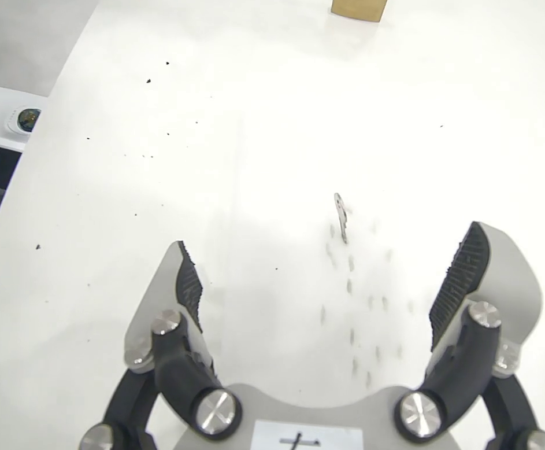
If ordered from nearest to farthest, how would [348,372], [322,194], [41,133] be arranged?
[348,372] < [322,194] < [41,133]

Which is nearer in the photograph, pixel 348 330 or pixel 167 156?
pixel 348 330

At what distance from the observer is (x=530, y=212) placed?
0.180 metres

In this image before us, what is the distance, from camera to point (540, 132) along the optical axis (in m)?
0.198

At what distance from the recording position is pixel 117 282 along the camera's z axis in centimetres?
17.7

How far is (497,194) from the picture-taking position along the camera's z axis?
0.184m

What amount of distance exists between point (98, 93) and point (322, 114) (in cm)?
16.8

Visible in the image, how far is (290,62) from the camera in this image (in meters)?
0.218

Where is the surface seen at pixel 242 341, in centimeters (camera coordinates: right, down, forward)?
(-1.6, 6.7, 16.3)

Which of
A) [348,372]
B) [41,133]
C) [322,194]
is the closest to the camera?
[348,372]

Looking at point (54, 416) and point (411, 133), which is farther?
point (411, 133)

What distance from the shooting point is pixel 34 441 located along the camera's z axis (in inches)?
6.08

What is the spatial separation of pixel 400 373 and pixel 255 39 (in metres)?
0.267

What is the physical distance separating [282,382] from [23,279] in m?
0.171

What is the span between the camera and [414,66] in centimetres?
21.6

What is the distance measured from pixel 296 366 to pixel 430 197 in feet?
0.470

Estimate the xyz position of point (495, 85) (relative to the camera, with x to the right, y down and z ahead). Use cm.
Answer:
(19.3, -12.2, 21.1)

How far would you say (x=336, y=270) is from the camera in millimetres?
172

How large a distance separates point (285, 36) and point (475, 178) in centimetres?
19.0

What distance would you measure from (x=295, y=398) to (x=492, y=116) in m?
0.256

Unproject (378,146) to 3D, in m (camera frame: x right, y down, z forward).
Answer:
(0.079, -0.058, 0.196)

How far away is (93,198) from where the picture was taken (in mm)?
193

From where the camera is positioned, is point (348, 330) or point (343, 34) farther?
point (343, 34)
